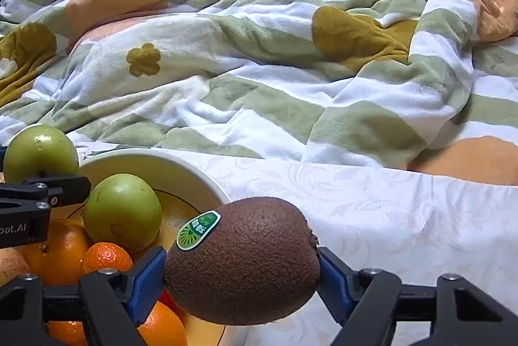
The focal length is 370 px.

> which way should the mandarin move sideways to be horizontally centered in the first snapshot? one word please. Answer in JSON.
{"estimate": "right"}
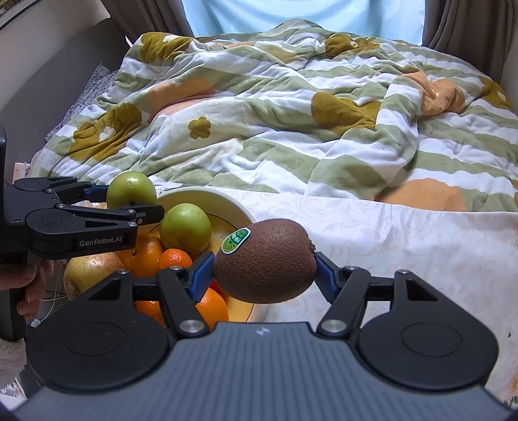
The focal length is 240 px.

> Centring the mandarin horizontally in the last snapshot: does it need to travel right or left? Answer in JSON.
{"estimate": "right"}
